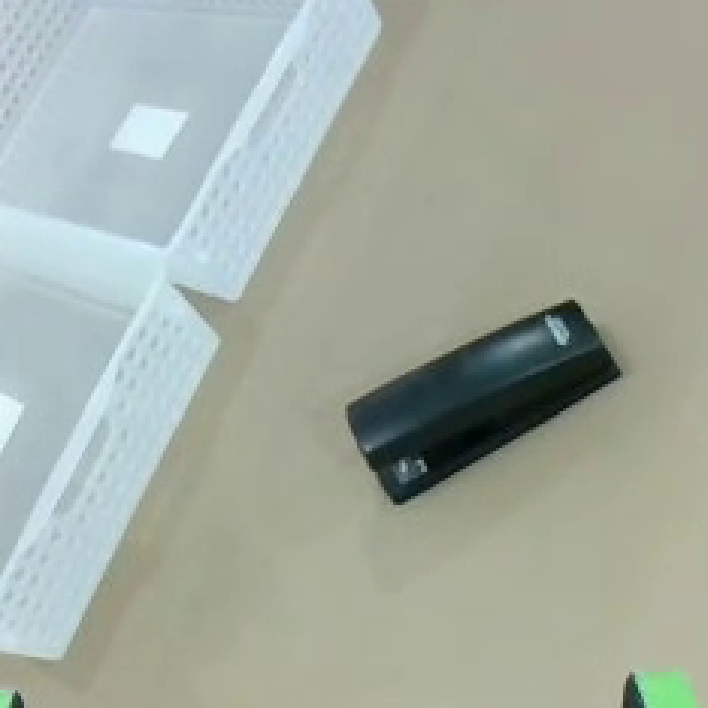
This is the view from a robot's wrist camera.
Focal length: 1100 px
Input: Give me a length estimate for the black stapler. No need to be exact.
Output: 11 cm
